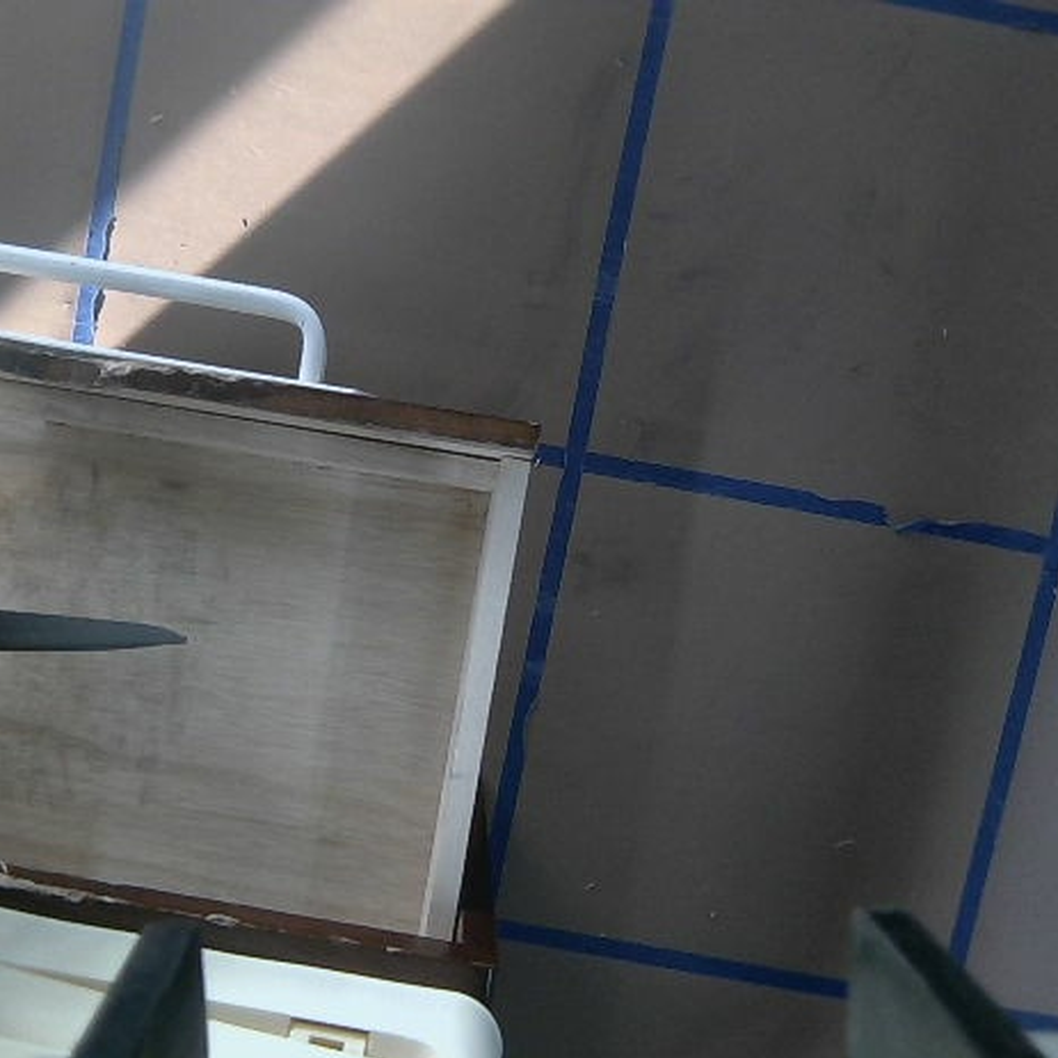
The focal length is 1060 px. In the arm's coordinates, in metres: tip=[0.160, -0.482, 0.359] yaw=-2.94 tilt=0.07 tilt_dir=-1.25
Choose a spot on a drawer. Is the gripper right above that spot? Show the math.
Drawer: pixel (343, 684)
Going straight down, the gripper lands at: (486, 696)
Offset right in the image ≈ -0.052 m
Offset up in the image ≈ 0.001 m
Image right, in the arm's axes = (cos(yaw), sin(yaw)) = (cos(-2.94), sin(-2.94)) = (-0.980, -0.200)
Image up, in the arm's axes = (-sin(yaw), cos(yaw)) = (0.200, -0.980)
Move = offset right · image right + offset up · image up = -0.052 · (-0.980, -0.200) + 0.001 · (0.200, -0.980) = (0.051, 0.009) m
New position = tip + move = (0.160, -0.482) + (0.051, 0.009) = (0.211, -0.473) m
Distance to move = √(0.051² + 0.009²) = 0.052 m
Lined up (within 0.02 m)? 0.052 ≥ 0.02, so no
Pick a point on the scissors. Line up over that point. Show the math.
Scissors: pixel (26, 634)
Going straight down, the gripper lands at: (486, 696)
Offset right in the image ≈ -0.155 m
Offset up in the image ≈ 0.026 m
Image right, in the arm's axes = (cos(yaw), sin(yaw)) = (cos(-2.94), sin(-2.94)) = (-0.980, -0.200)
Image up, in the arm's axes = (-sin(yaw), cos(yaw)) = (0.200, -0.980)
Move = offset right · image right + offset up · image up = -0.155 · (-0.980, -0.200) + 0.026 · (0.200, -0.980) = (0.157, 0.006) m
New position = tip + move = (0.160, -0.482) + (0.157, 0.006) = (0.317, -0.476) m
Distance to move = √(0.157² + 0.006²) = 0.157 m
Lined up already (within 0.02 m)? 0.157 ≥ 0.02, so no
